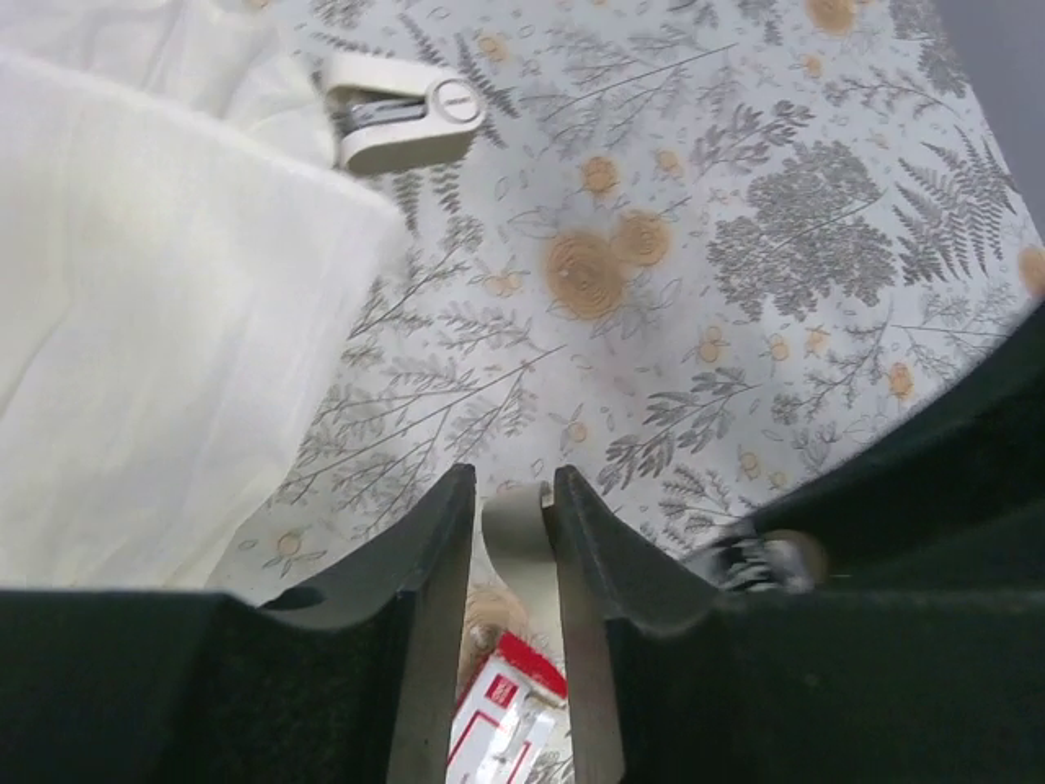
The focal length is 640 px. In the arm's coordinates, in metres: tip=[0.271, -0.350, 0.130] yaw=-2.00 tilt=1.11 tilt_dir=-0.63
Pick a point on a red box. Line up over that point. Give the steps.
Red box: pixel (511, 704)
Spot straight below the gripper: (403, 500)
Error right in the picture ≈ 0.042 m
Error up in the picture ≈ -0.079 m
Picture right, in the arm's axes = (cos(yaw), sin(yaw)) = (cos(-2.00), sin(-2.00)) = (-0.416, -0.909)
Picture up, in the arm's axes = (-sin(yaw), cos(yaw)) = (0.909, -0.416)
Move = error right × picture right + error up × picture up = 0.042 × (-0.416, -0.909) + (-0.079) × (0.909, -0.416) = (-0.089, -0.005) m
Goal = tip + move = (0.271, -0.350) + (-0.089, -0.005) = (0.182, -0.355) m
Length of the move = √((-0.089)² + (-0.005)²) = 0.089 m
Lined up to begin with (within 0.02 m)? 0.089 ≥ 0.02, so no
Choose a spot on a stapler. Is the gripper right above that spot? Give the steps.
Stapler: pixel (405, 118)
Spot straight below the gripper: (403, 500)
Error right in the picture ≈ -0.010 m
Error up in the picture ≈ 0.156 m
Picture right, in the arm's axes = (cos(yaw), sin(yaw)) = (cos(-2.00), sin(-2.00)) = (-0.416, -0.909)
Picture up, in the arm's axes = (-sin(yaw), cos(yaw)) = (0.909, -0.416)
Move = error right × picture right + error up × picture up = -0.010 × (-0.416, -0.909) + 0.156 × (0.909, -0.416) = (0.146, -0.056) m
Goal = tip + move = (0.271, -0.350) + (0.146, -0.056) = (0.417, -0.406) m
Length of the move = √(0.146² + (-0.056)²) = 0.156 m
Lined up (within 0.02 m)? 0.156 ≥ 0.02, so no
